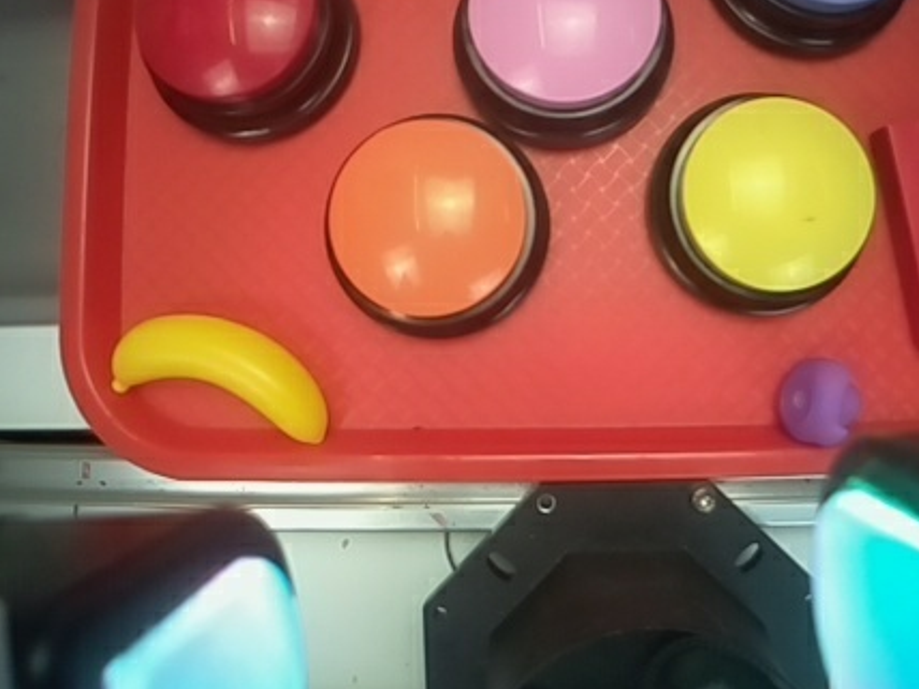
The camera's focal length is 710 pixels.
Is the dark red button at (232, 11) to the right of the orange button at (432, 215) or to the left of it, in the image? Left
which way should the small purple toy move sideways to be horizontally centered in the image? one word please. Left
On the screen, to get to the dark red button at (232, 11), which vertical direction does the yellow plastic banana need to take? Up
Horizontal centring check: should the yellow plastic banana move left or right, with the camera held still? Right
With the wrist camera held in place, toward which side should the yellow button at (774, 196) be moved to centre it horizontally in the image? Left
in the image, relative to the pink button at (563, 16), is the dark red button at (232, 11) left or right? Left
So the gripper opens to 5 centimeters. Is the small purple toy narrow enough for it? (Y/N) Y
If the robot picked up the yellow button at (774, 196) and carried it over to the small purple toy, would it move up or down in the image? Down
